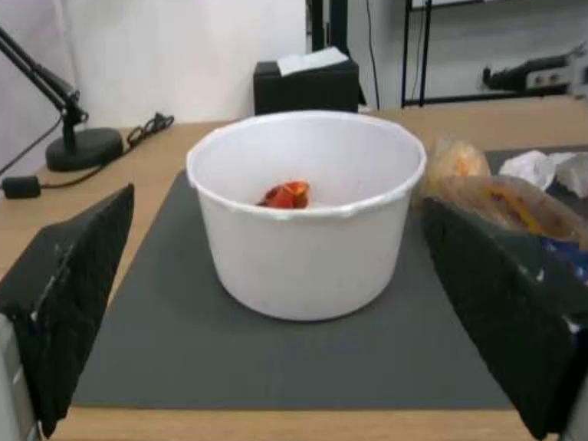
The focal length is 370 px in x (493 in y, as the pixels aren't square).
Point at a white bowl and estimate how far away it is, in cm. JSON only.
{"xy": [315, 263], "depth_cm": 28.8}
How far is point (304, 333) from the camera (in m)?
0.315
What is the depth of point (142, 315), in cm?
35.1
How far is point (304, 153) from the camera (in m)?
0.467
